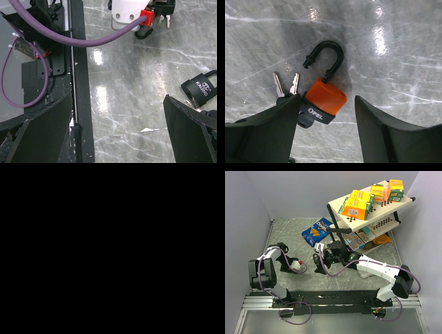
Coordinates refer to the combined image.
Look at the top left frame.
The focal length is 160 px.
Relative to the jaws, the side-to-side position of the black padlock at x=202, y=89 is 16.2 centimeters to the right.
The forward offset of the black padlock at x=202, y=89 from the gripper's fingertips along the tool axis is 11.0 centimeters.
